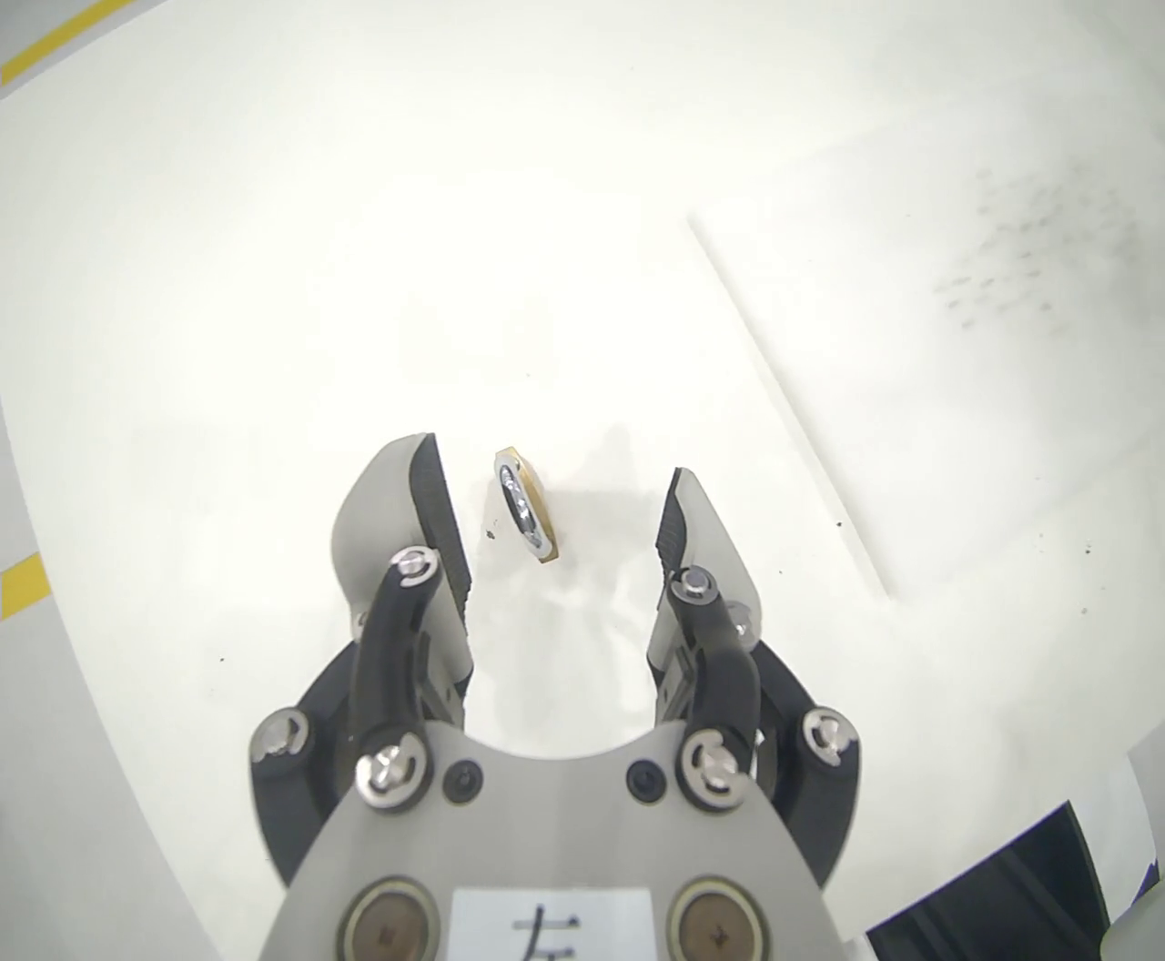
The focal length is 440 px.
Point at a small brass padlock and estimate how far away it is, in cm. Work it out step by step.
Pixel: (525, 519)
Edge pixels: (507, 447), (545, 563)
Span in pixels = √((545 - 507)² + (563 - 447)²) = 122 px
True span ≈ 4.9 cm
Depth = focal length · true span / span in pixels = 440 · 4.9 / 122 = 17.7 cm
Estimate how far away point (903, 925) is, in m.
0.183
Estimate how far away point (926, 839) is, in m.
0.186
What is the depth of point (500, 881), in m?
0.049
